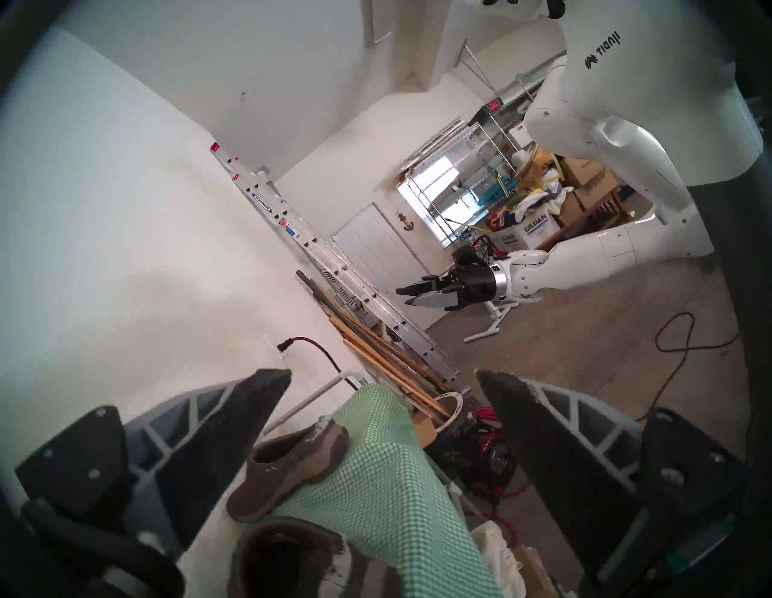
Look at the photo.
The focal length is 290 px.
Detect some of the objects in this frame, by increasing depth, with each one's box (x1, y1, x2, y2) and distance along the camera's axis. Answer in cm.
green checkered cloth: [272, 384, 502, 598]; 30.0 cm
brown shoe: [226, 416, 349, 523]; 37.1 cm
red cable: [472, 406, 499, 422]; 140.5 cm
wooden pole: [343, 335, 450, 417]; 183.4 cm
wooden pole: [330, 316, 438, 396]; 201.8 cm
aluminum ladder: [210, 142, 459, 386]; 211.1 cm
cardboard box: [560, 157, 604, 187]; 261.6 cm
cardboard box: [573, 170, 618, 211]; 267.8 cm
cardboard box: [558, 192, 584, 227]; 273.5 cm
cardboard box: [490, 204, 560, 253]; 277.1 cm
metal shelving rack: [405, 122, 515, 243]; 380.6 cm
white door: [333, 204, 446, 330]; 429.9 cm

